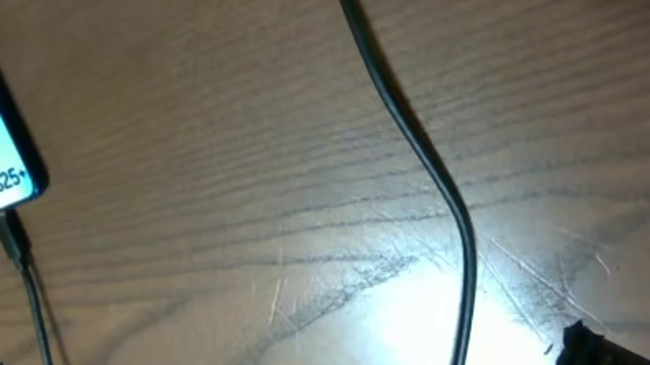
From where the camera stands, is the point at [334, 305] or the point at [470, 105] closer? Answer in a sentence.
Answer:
The closer one is the point at [470, 105].
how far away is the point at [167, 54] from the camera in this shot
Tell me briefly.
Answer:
Looks like 21.9 cm.
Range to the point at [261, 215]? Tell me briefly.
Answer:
22.9 cm from the camera.
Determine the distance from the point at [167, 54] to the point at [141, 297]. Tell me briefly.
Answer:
Approximately 12.1 cm.
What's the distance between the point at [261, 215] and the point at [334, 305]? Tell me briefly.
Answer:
Looks like 5.1 cm.
